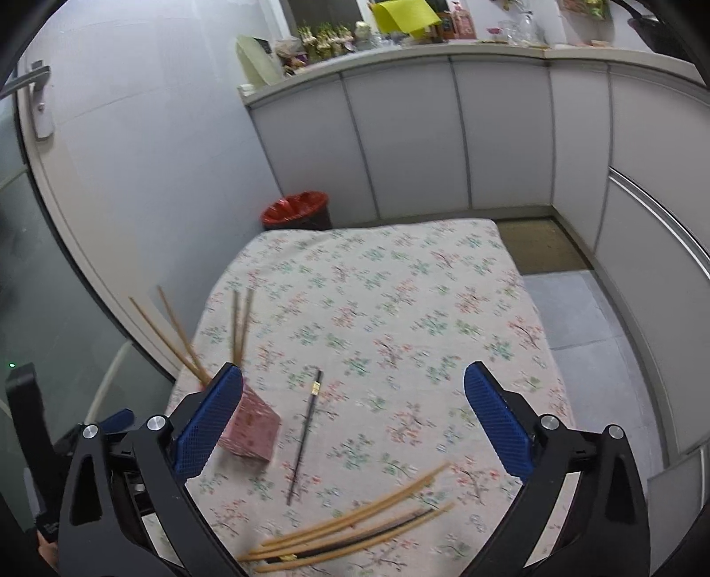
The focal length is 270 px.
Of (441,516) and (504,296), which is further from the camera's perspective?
(504,296)

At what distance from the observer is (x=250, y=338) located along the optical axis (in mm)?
462

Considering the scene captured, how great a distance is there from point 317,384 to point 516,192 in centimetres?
107.6

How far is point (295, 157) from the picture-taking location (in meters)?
1.00

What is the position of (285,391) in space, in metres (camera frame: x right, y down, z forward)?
(-0.100, 0.146, 0.367)

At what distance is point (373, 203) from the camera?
110.4cm

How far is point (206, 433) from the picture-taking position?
0.240ft

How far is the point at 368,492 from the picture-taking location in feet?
0.78

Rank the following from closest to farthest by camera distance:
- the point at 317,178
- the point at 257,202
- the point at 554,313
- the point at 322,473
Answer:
the point at 322,473
the point at 554,313
the point at 257,202
the point at 317,178

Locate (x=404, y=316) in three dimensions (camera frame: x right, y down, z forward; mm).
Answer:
(77, 40, 417)

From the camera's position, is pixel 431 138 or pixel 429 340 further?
pixel 431 138

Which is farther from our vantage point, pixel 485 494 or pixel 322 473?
pixel 322 473

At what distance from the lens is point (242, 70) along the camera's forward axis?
79.3 centimetres

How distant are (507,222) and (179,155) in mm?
1259

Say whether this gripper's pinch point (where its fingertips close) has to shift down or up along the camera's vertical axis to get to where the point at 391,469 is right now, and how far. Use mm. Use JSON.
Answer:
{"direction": "down", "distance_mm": 160}

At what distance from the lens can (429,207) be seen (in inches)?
42.40

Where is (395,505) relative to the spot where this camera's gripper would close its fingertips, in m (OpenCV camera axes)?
(0.041, 0.188, 0.088)

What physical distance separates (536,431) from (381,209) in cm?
112.3

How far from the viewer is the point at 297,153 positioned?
99.1cm

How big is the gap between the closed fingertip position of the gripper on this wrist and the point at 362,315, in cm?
31.2

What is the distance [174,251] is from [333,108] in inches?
28.98

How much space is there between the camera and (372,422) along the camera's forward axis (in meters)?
0.30

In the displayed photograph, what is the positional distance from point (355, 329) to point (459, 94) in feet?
2.95

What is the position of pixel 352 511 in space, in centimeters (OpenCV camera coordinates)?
(-0.3, 23.6, 22.1)

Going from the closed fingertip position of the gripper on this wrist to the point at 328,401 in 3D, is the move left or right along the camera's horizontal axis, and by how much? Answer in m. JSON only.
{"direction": "left", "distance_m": 0.036}

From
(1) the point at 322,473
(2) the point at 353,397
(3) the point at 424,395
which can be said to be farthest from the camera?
(2) the point at 353,397

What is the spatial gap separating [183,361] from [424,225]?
525 mm
